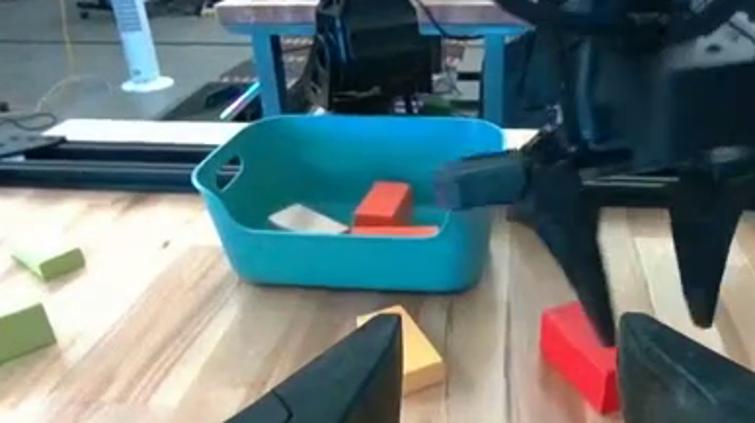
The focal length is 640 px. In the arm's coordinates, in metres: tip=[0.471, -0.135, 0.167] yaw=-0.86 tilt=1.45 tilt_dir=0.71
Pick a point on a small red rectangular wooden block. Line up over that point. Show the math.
Small red rectangular wooden block: pixel (383, 211)
Going straight down, the gripper lands: below the image
Offset right in the image ≈ -0.069 m
Offset up in the image ≈ 0.340 m
Image right, in the arm's axes = (cos(yaw), sin(yaw)) = (cos(-0.86), sin(-0.86)) = (0.652, -0.758)
Image up, in the arm's axes = (-sin(yaw), cos(yaw)) = (0.758, 0.652)
Move = offset right · image right + offset up · image up = -0.069 · (0.652, -0.758) + 0.340 · (0.758, 0.652) = (0.213, 0.274) m
Goal = tip + move = (0.471, -0.135) + (0.213, 0.274) = (0.684, 0.139) m
Length of the move = √(0.213² + 0.274²) = 0.347 m
Lined up to begin with (within 0.02 m)? 0.347 ≥ 0.02, so no
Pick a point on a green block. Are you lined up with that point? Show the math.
Green block: pixel (18, 334)
Going straight down, the gripper lands: below the image
Offset right in the image ≈ -0.274 m
Offset up in the image ≈ 0.216 m
Image right, in the arm's axes = (cos(yaw), sin(yaw)) = (cos(-0.86), sin(-0.86)) = (0.652, -0.758)
Image up, in the arm's axes = (-sin(yaw), cos(yaw)) = (0.758, 0.652)
Move = offset right · image right + offset up · image up = -0.274 · (0.652, -0.758) + 0.216 · (0.758, 0.652) = (-0.015, 0.349) m
Goal = tip + move = (0.471, -0.135) + (-0.015, 0.349) = (0.456, 0.214) m
Length of the move = √((-0.015)² + 0.349²) = 0.349 m
Lined up (within 0.02 m)? 0.349 ≥ 0.02, so no
